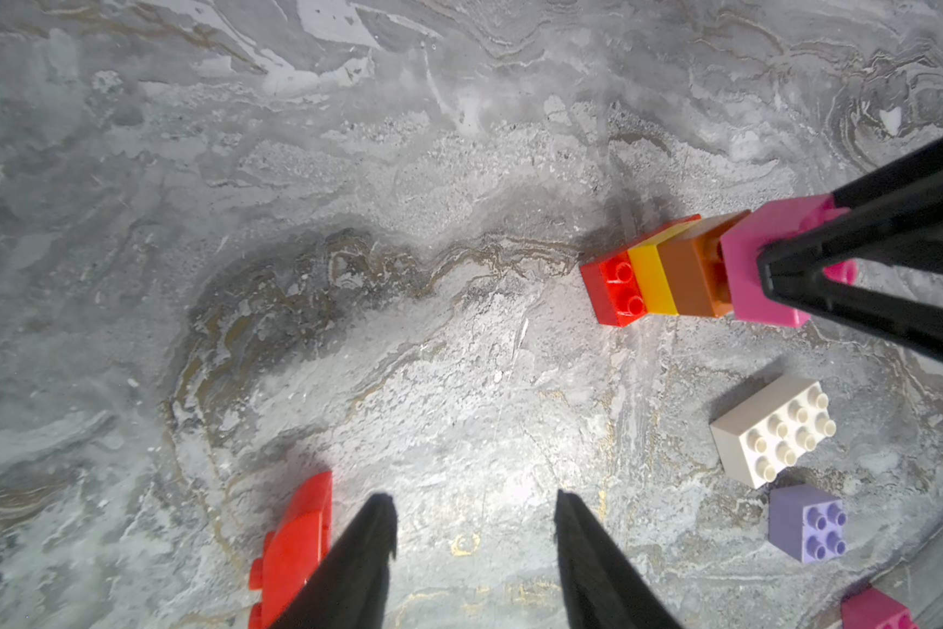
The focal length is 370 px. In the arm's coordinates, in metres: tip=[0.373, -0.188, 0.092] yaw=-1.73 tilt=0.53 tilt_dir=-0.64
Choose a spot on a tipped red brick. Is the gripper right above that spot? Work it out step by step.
Tipped red brick: pixel (297, 543)
Where the gripper would land: (432, 424)
Gap right in the image: about -0.052 m
Gap up in the image: about -0.028 m
Image right, in the arm's axes = (cos(yaw), sin(yaw)) = (cos(-1.73), sin(-1.73)) = (-0.159, -0.987)
Image up, in the arm's axes = (-sin(yaw), cos(yaw)) = (0.987, -0.159)
Move = gap right * image right + gap up * image up = -0.052 * (-0.159, -0.987) + (-0.028) * (0.987, -0.159) = (-0.019, 0.056) m
Target = tip + move = (0.373, -0.188) + (-0.019, 0.056) = (0.354, -0.132) m
Length of the move = sqrt((-0.019)^2 + 0.056^2) = 0.059 m
Lined up (within 0.02 m)? 0.059 >= 0.02, so no
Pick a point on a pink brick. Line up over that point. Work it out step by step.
Pink brick: pixel (752, 271)
Where the gripper would land: (432, 424)
Gap right in the image: about 0.103 m
Gap up in the image: about 0.062 m
Image right, in the arm's axes = (cos(yaw), sin(yaw)) = (cos(-1.73), sin(-1.73)) = (-0.159, -0.987)
Image up, in the arm's axes = (-sin(yaw), cos(yaw)) = (0.987, -0.159)
Move = gap right * image right + gap up * image up = 0.103 * (-0.159, -0.987) + 0.062 * (0.987, -0.159) = (0.045, -0.112) m
Target = tip + move = (0.373, -0.188) + (0.045, -0.112) = (0.418, -0.300) m
Length of the move = sqrt(0.045^2 + (-0.112)^2) = 0.121 m
Lined up before moving (within 0.02 m)? 0.121 >= 0.02, so no
